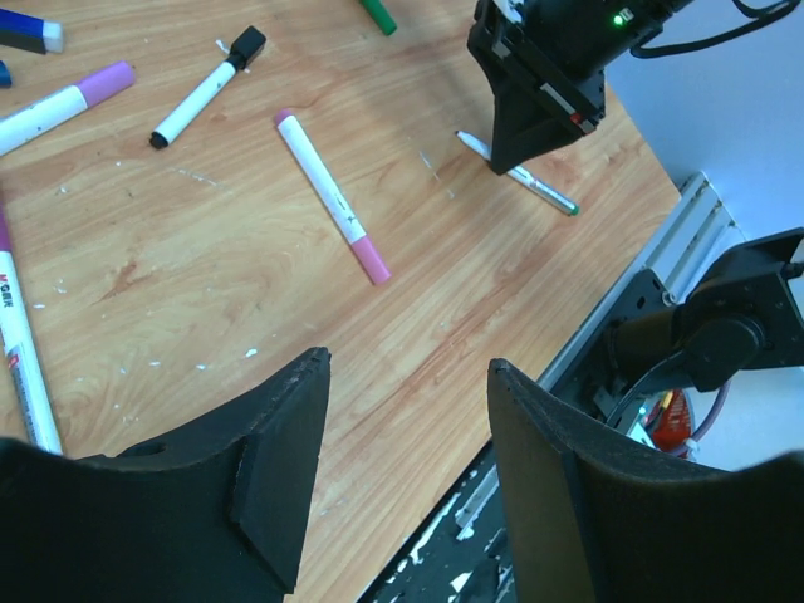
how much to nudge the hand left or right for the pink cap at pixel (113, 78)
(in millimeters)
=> left: 158
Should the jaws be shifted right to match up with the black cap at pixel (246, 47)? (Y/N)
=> N
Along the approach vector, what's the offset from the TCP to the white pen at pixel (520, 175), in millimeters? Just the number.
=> 259
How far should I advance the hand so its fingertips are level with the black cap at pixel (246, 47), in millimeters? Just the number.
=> 227
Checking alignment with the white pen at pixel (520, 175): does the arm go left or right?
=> right
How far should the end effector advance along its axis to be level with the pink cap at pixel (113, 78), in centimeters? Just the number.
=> 16.9
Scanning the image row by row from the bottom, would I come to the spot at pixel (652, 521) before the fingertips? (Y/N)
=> Y
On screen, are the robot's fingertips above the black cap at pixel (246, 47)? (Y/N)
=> N
